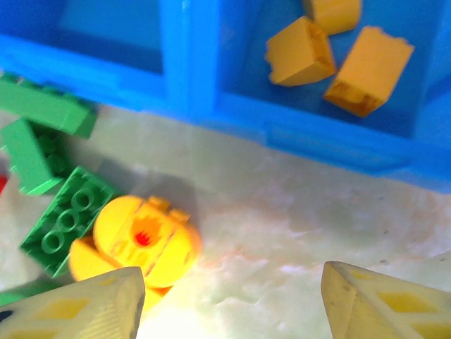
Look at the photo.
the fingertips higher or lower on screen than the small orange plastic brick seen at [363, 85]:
lower
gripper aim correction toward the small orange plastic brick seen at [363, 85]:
right by 79 mm, then up by 50 mm
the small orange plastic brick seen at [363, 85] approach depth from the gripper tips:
98 mm
